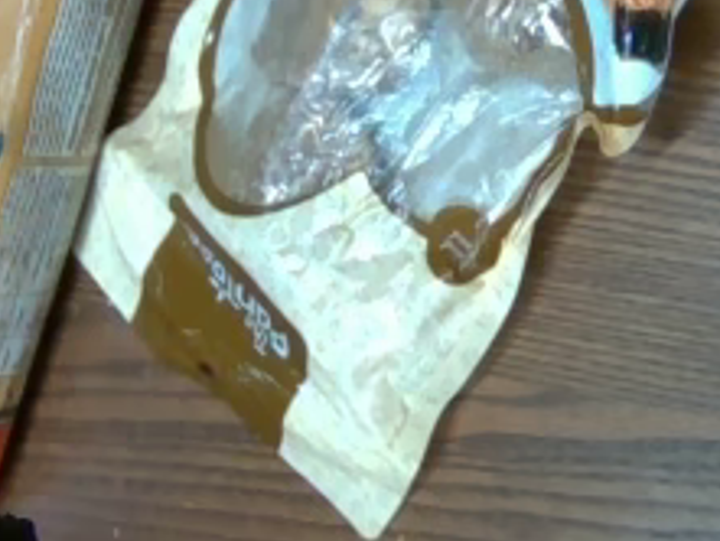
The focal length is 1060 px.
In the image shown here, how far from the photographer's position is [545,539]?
316 millimetres

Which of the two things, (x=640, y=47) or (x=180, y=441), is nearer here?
(x=640, y=47)

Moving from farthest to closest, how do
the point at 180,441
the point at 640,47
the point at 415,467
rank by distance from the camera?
the point at 180,441 > the point at 415,467 > the point at 640,47

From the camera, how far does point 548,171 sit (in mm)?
270

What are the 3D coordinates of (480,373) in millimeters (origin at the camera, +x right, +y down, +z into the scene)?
(37, 31, 318)

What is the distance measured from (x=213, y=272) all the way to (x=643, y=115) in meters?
0.144

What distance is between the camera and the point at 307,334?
12.23 inches

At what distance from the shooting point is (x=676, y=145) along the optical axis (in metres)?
0.276

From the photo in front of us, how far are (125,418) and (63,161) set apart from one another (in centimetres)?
9.4

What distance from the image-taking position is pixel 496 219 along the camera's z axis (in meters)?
0.281

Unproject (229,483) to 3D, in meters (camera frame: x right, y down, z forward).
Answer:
(-0.042, 0.071, 0.375)

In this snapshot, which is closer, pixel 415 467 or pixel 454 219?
pixel 454 219

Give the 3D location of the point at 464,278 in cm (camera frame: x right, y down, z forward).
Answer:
(2.9, 0.2, 29.1)

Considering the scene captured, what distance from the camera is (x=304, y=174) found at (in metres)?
0.309

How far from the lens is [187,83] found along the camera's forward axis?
0.351 metres

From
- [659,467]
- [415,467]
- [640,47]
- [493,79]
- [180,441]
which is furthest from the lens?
[180,441]

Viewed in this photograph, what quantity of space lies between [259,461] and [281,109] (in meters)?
0.123

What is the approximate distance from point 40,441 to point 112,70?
0.146 metres

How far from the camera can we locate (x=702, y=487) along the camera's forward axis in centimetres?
28.7

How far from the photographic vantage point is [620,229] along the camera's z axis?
0.946 feet

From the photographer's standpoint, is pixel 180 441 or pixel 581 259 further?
pixel 180 441

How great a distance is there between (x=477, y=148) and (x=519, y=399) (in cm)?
8.0

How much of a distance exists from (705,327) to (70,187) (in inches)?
8.45
